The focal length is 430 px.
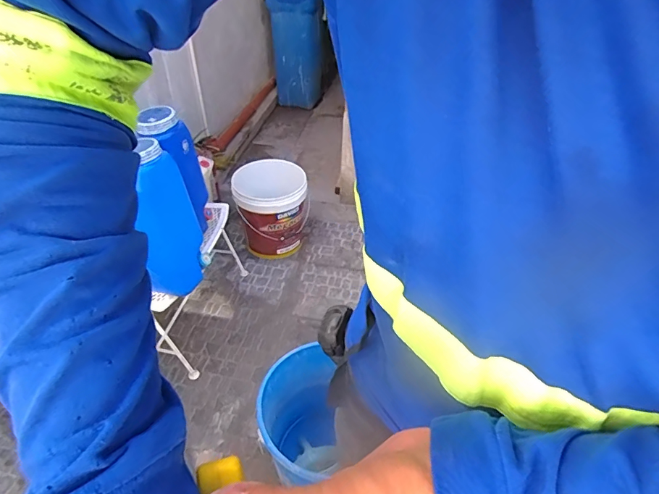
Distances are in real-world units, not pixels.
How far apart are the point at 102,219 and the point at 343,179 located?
7.318 ft

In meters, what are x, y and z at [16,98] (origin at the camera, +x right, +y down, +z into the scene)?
(-0.126, -0.060, 0.171)

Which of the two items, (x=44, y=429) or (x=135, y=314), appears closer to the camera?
(x=44, y=429)

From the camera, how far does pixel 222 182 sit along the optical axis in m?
2.518

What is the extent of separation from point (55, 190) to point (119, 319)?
0.059 m

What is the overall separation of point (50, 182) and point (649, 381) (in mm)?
283

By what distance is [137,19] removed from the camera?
182 millimetres

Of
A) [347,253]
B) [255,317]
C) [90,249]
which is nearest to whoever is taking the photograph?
[90,249]

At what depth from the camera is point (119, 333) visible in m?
0.176

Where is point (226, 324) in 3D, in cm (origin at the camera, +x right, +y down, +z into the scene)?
(-39.6, 29.6, 163.9)

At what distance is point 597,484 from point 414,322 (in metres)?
0.113

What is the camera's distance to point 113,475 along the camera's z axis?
148 mm

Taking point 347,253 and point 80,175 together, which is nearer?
point 80,175

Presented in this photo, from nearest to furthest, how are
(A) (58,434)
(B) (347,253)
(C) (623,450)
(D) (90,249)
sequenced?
(A) (58,434) → (D) (90,249) → (C) (623,450) → (B) (347,253)

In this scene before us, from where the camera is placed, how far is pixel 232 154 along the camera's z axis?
2.632 metres

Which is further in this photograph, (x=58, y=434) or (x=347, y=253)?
(x=347, y=253)

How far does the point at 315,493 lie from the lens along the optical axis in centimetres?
18.9

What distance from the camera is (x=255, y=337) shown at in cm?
160.0

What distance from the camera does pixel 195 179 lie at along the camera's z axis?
1.419 meters

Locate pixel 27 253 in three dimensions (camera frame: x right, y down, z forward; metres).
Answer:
(-0.120, 0.003, 0.168)

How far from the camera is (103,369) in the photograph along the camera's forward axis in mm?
164

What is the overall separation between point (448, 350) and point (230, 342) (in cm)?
142.3

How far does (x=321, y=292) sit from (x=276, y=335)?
285 mm
